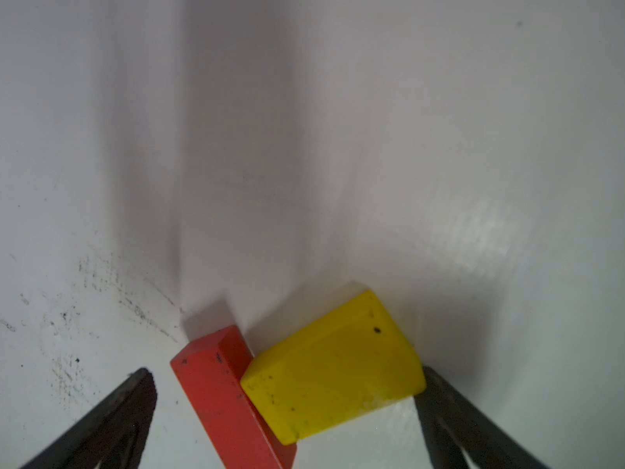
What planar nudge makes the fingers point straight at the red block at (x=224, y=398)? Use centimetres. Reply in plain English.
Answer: It needs 2.5 centimetres left and 1.8 centimetres down.
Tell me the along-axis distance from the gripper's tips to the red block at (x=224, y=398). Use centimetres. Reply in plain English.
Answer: About 0.6 centimetres, forward only.
